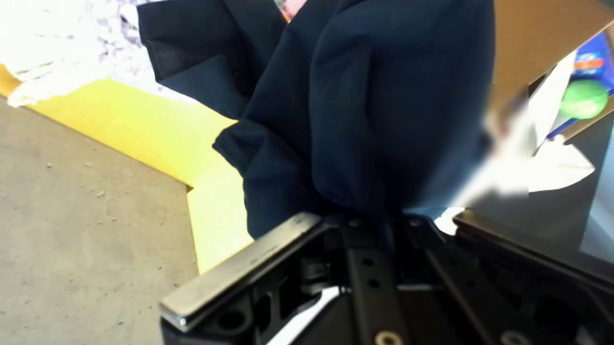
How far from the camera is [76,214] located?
23.01 inches

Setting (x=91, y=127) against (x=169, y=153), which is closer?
(x=91, y=127)

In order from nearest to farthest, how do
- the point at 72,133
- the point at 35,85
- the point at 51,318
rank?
the point at 51,318
the point at 35,85
the point at 72,133

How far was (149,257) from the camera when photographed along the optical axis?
26.22 inches

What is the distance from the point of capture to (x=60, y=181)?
1.963 ft

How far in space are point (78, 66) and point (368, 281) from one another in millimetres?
603

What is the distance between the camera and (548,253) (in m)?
0.107

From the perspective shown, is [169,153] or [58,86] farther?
[169,153]

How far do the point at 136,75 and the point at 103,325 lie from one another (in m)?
0.382

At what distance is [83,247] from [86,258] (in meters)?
0.019

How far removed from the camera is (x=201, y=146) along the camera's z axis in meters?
0.808

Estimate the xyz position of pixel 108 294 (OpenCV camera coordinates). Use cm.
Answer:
(-31.1, 19.2, 55.4)

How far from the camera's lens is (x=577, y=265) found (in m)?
0.100

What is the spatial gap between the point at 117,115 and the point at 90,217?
202 mm

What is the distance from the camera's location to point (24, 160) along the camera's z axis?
56.3cm

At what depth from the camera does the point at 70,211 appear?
0.580m

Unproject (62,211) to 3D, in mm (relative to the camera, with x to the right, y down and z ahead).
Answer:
(-394, 62, 568)
